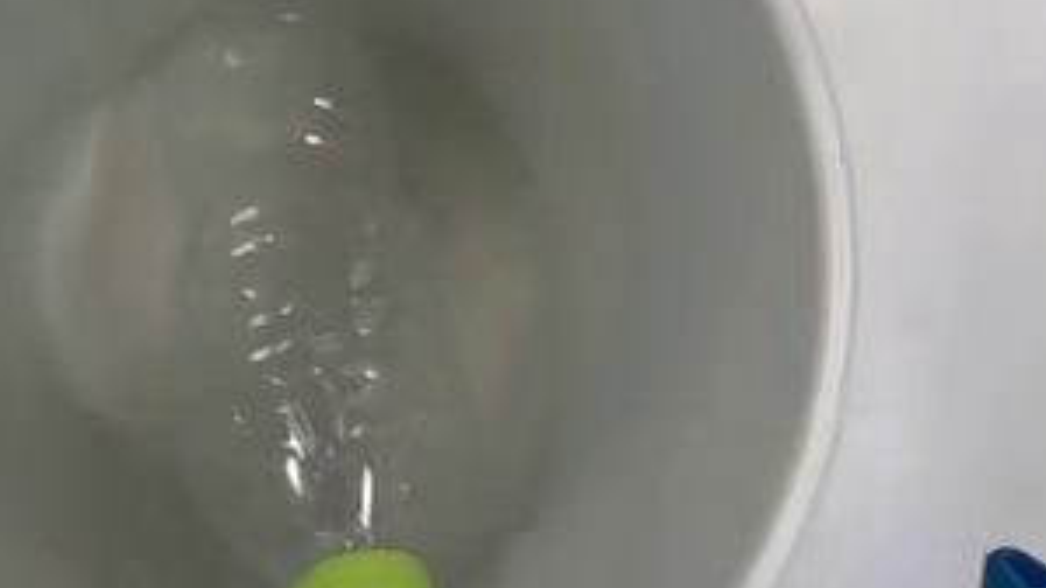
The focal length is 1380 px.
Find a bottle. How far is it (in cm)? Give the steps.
Position in the image: (246, 260)
Edges: (90, 409), (438, 312)
Apparent size = √((438 − 90)² + (409 − 312)²) = 361 px
True size ≈ 11.2 cm
Distance = focal length × true size / apparent size = 1380 × 11.2 / 361 = 42.8 cm
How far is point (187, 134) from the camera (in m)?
0.428
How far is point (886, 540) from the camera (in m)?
0.453
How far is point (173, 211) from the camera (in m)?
0.425
